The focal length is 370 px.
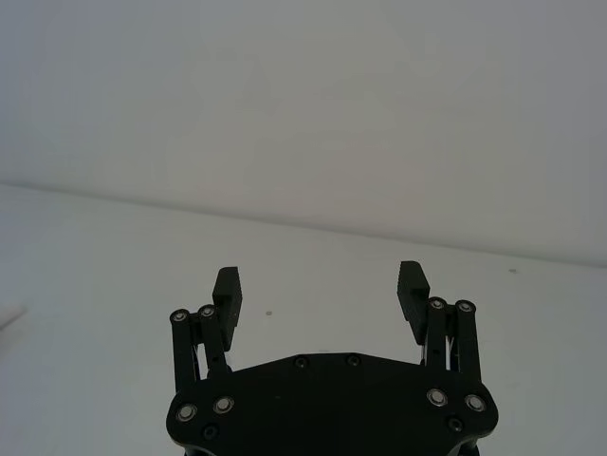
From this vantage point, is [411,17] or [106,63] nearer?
[411,17]

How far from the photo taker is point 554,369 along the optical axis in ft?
0.915

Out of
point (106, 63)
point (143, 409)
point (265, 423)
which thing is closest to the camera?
point (265, 423)

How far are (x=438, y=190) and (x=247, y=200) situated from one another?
0.230m

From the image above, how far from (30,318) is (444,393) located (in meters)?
0.396

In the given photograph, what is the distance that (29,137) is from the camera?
0.539 m

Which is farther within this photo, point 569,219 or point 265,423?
point 569,219

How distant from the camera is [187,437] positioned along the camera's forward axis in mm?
96

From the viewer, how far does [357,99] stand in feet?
1.193

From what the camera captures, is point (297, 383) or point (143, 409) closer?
point (297, 383)

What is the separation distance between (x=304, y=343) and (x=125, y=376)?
14.7 centimetres

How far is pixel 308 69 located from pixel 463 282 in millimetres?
258

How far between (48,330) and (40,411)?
9.4 cm

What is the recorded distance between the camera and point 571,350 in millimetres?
293

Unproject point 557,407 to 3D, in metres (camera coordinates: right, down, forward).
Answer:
(0.173, 0.123, 0.254)

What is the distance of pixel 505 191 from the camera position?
0.368 m

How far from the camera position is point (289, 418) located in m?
0.098

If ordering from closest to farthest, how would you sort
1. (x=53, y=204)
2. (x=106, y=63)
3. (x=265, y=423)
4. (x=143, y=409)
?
(x=265, y=423), (x=143, y=409), (x=106, y=63), (x=53, y=204)

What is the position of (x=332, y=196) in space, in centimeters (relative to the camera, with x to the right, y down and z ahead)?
(3.1, -3.6, 43.3)

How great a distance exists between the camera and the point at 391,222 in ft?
1.404

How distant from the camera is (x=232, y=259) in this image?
41.5cm

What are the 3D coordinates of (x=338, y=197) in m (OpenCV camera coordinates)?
(0.038, -0.035, 0.431)

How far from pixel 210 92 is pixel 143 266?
20.7 centimetres
